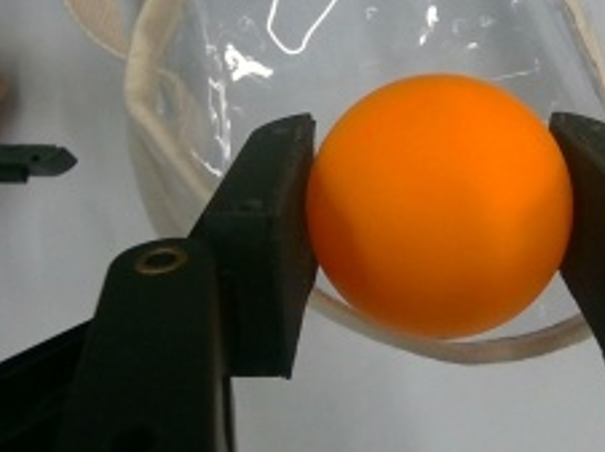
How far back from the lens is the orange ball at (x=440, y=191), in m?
0.086 m
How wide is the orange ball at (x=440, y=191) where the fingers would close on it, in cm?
4.2 cm
